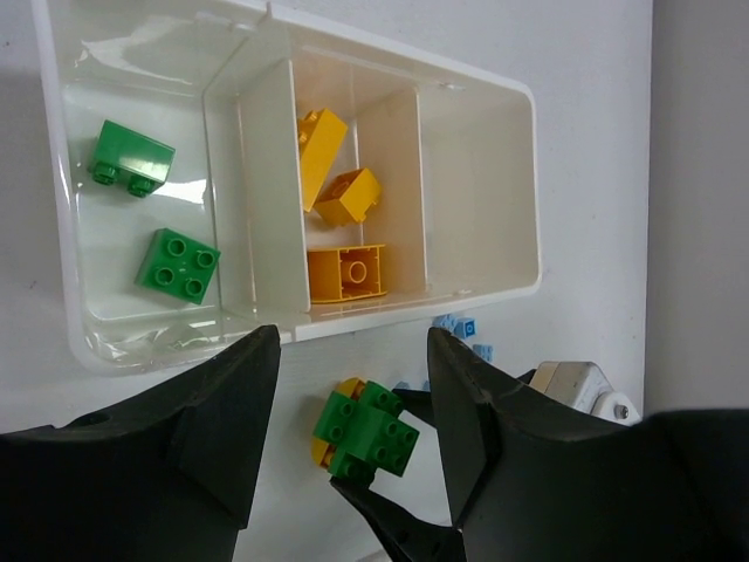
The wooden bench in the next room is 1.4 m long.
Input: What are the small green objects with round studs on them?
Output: Toy building bricks
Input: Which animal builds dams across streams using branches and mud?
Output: The beaver
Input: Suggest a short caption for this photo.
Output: Robot gripper sorting toy bricks by colour
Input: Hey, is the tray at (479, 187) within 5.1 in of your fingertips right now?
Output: no
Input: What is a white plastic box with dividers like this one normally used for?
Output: Sorting and storing small items
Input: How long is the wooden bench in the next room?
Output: The wooden bench in the next room is 1.4 m long.
